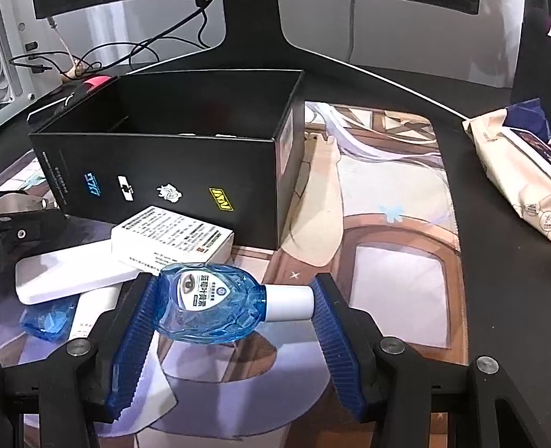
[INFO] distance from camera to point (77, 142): 17.7 centimeters
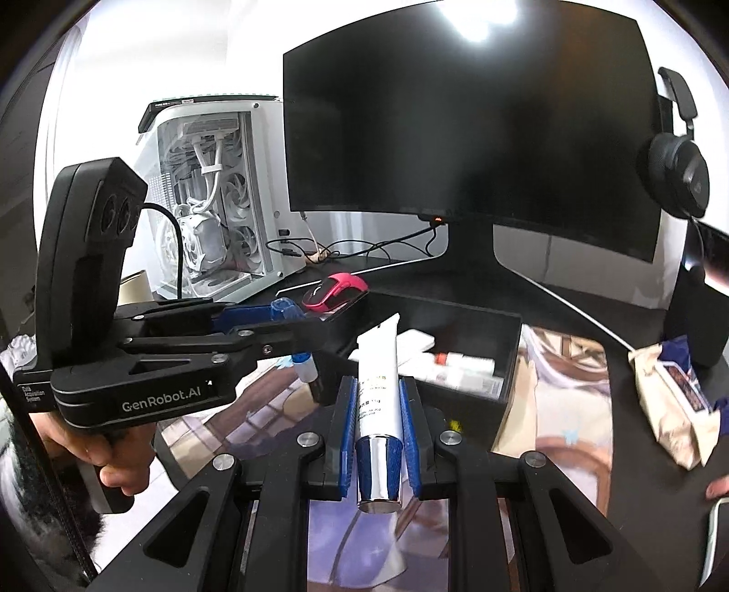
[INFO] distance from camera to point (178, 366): 8.2 centimeters
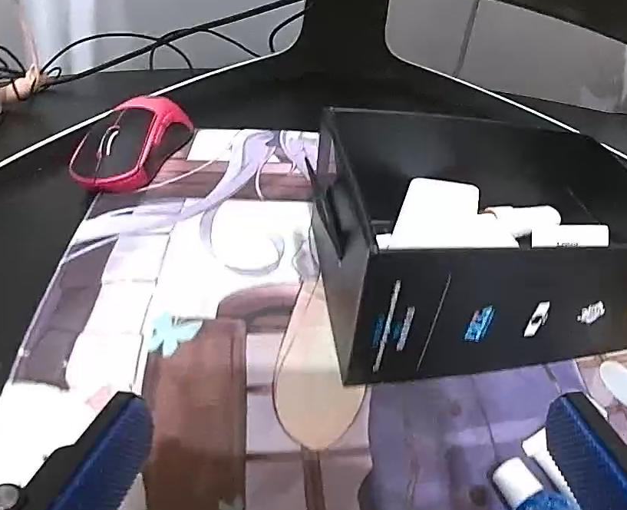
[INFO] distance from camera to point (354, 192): 17.3 centimeters
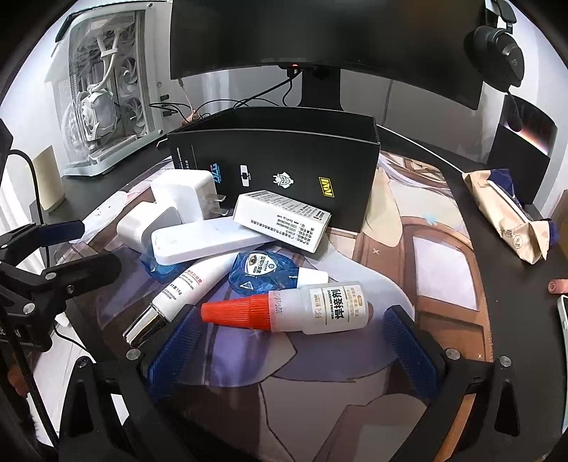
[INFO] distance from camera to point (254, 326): 9.9 centimeters
